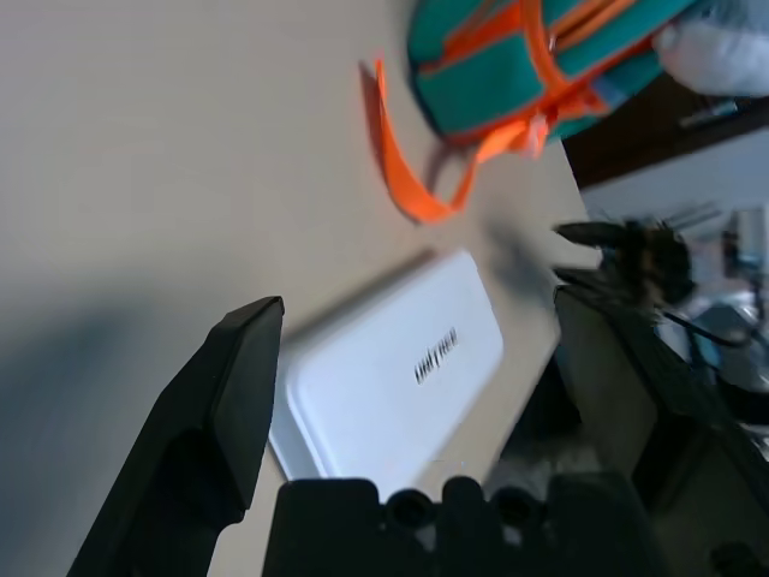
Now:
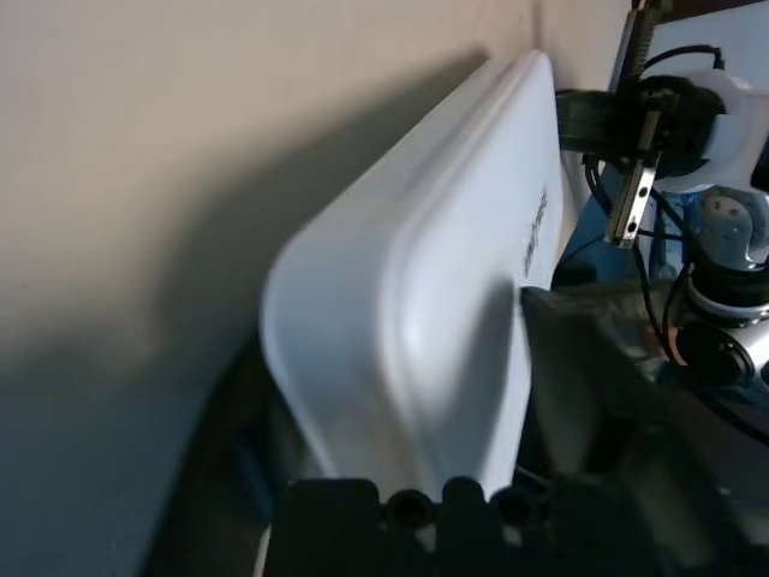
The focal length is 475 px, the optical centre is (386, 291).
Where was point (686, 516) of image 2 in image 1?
on the gripper
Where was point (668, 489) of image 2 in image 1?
on the gripper
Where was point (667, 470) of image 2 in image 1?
on the gripper
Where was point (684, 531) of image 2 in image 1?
on the gripper
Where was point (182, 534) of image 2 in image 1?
on the gripper
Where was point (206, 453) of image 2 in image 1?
on the gripper
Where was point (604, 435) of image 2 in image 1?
on the gripper
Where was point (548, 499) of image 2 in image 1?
on the gripper
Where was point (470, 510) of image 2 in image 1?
on the gripper
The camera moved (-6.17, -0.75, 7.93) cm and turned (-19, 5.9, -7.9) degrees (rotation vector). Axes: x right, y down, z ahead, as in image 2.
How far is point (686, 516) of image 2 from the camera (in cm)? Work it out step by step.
Match in image 1: it moves with the camera, so can't triangulate
Depth by eye ~ 6.6 cm
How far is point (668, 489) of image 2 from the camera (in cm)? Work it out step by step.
Match in image 1: it moves with the camera, so can't triangulate
Depth by eye ~ 6.9 cm
